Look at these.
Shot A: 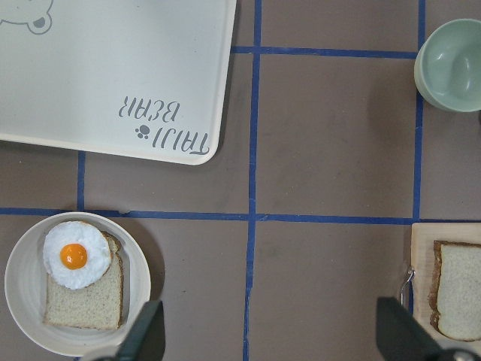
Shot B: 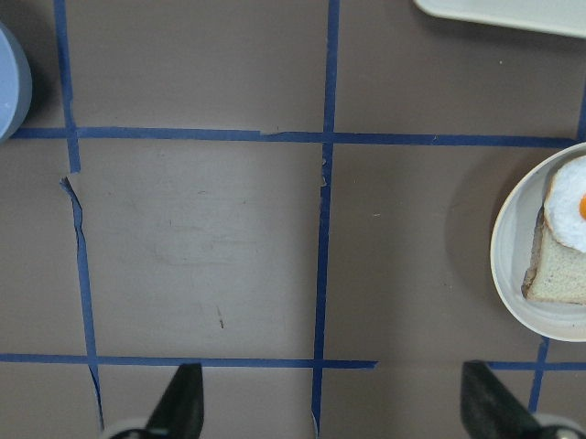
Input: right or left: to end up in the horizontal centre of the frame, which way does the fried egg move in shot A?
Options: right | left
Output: right
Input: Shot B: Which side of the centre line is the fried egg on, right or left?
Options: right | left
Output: right
